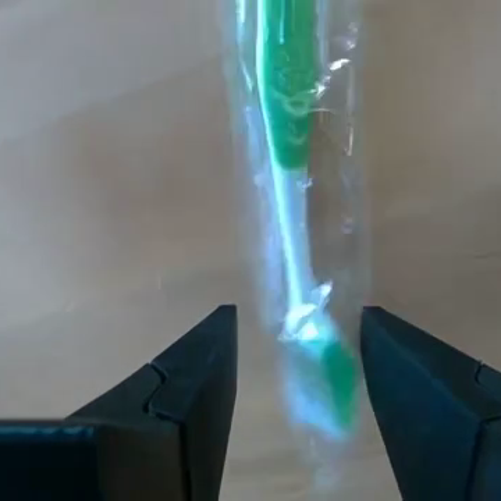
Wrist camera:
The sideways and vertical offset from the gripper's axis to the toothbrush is 0.8 centimeters right and 2.0 centimeters down.
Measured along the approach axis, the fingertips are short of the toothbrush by 0.5 centimeters.
